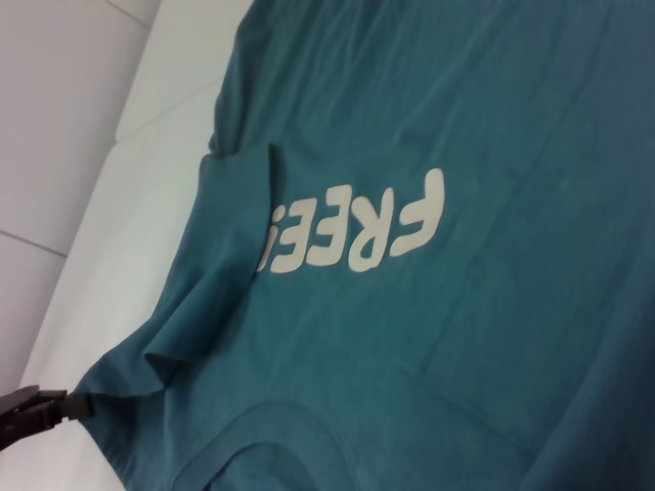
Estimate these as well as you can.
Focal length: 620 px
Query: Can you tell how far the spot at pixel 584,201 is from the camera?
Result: 10.2 in
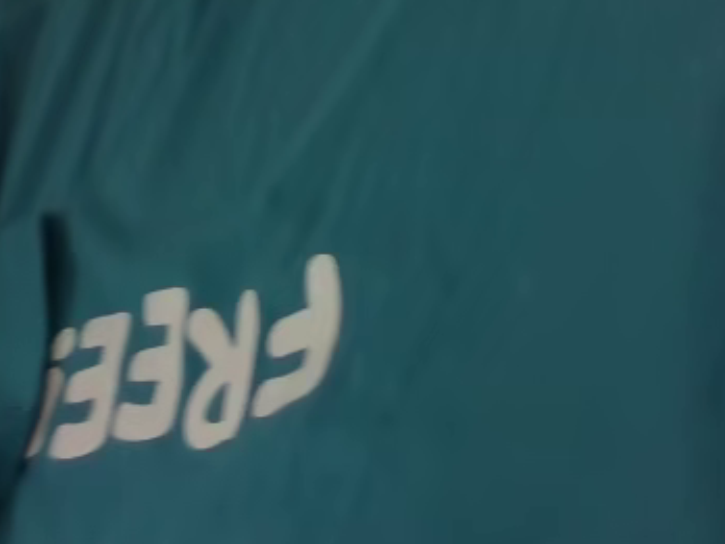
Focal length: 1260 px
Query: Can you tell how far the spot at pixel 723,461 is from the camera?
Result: 10.5 in
